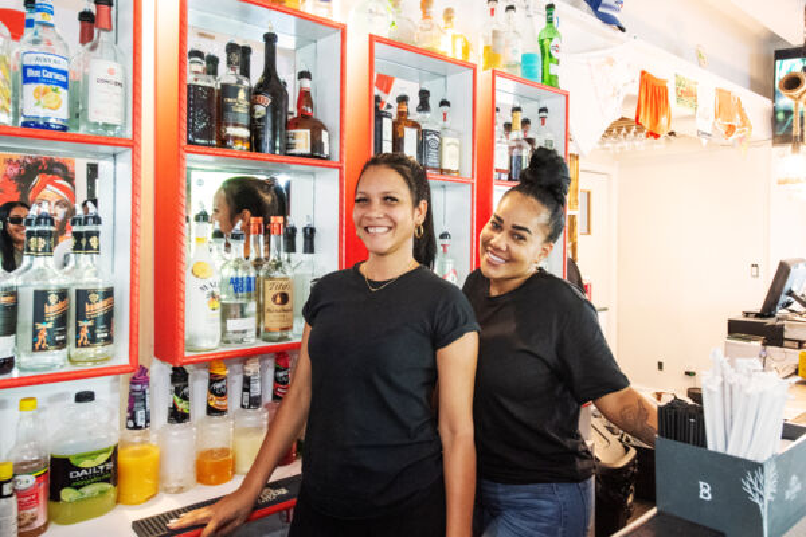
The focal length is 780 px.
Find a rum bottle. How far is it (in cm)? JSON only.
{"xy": [92, 302], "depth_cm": 167.4}
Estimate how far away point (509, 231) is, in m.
1.898
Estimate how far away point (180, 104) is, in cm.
175.8
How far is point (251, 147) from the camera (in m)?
1.931
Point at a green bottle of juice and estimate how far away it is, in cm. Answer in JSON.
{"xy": [83, 462], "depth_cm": 170.5}
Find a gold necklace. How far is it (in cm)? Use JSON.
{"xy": [390, 281], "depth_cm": 166.7}
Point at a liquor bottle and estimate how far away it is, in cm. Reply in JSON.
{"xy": [42, 305], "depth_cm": 161.6}
